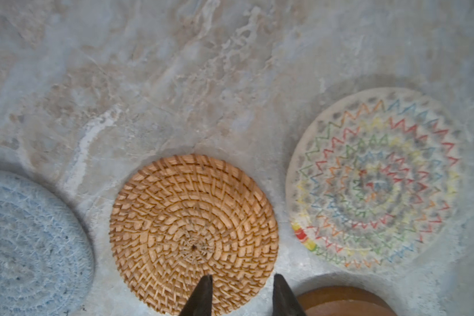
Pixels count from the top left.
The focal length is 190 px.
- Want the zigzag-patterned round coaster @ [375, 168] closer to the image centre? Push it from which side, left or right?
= right
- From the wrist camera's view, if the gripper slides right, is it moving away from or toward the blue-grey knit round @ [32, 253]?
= away from
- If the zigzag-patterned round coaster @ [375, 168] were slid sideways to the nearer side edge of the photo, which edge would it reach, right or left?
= right
